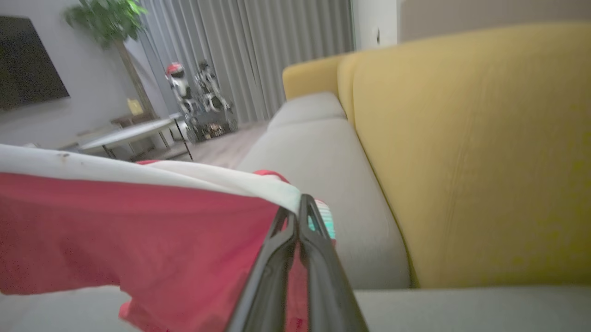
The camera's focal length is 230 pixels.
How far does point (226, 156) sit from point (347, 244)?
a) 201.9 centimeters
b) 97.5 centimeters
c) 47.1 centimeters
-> a)
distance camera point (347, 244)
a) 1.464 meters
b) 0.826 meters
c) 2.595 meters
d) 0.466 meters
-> d)
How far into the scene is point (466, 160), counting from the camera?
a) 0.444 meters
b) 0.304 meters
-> b)
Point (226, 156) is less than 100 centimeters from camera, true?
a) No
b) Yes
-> a)
